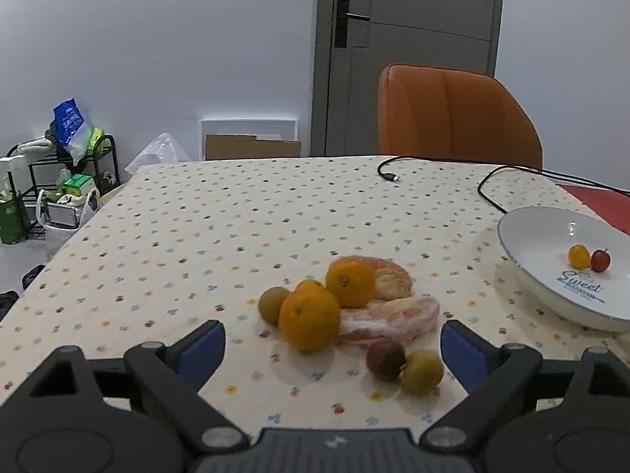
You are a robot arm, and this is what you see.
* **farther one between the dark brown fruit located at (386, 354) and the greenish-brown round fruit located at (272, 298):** the greenish-brown round fruit
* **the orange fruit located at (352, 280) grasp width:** 3.7 cm
